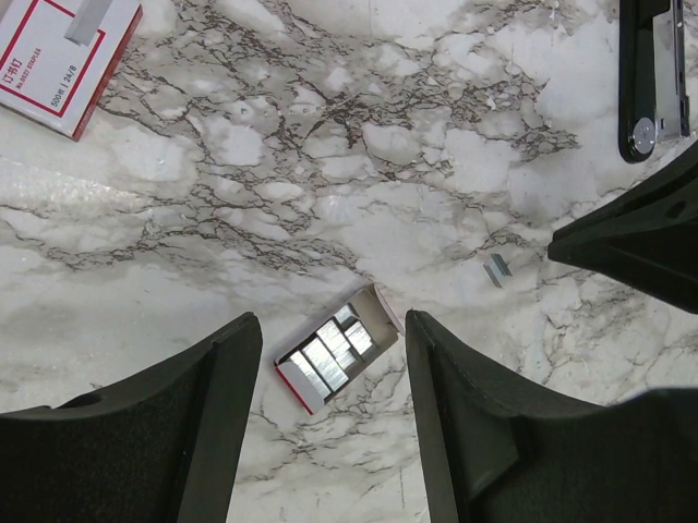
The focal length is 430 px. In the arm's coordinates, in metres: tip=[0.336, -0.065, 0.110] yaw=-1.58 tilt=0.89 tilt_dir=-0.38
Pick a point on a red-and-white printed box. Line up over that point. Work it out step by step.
Red-and-white printed box: pixel (61, 46)
Where the gripper would land: (266, 290)
Gap right in the picture ≈ -0.090 m
Gap up in the picture ≈ 0.110 m
Picture right, in the arm's axes = (cos(yaw), sin(yaw)) = (cos(-1.58), sin(-1.58)) = (-0.009, -1.000)
Picture up, in the arm's axes = (-sin(yaw), cos(yaw)) = (1.000, -0.009)
Move = gap right × picture right + gap up × picture up = -0.090 × (-0.009, -1.000) + 0.110 × (1.000, -0.009) = (0.111, 0.089) m
Goal = tip + move = (0.336, -0.065) + (0.111, 0.089) = (0.447, 0.024) m
Length of the move = √(0.111² + 0.089²) = 0.142 m
Lined up already (within 0.02 m)? 0.142 ≥ 0.02, so no
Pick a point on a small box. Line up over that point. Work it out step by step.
Small box: pixel (343, 343)
Where the gripper would land: (266, 290)
Gap right in the picture ≈ 0.043 m
Gap up in the picture ≈ -0.034 m
Picture right, in the arm's axes = (cos(yaw), sin(yaw)) = (cos(-1.58), sin(-1.58)) = (-0.009, -1.000)
Picture up, in the arm's axes = (-sin(yaw), cos(yaw)) = (1.000, -0.009)
Move = gap right × picture right + gap up × picture up = 0.043 × (-0.009, -1.000) + (-0.034) × (1.000, -0.009) = (-0.034, -0.043) m
Goal = tip + move = (0.336, -0.065) + (-0.034, -0.043) = (0.302, -0.108) m
Length of the move = √((-0.034)² + (-0.043)²) = 0.055 m
Lined up already (within 0.02 m)? 0.055 ≥ 0.02, so no
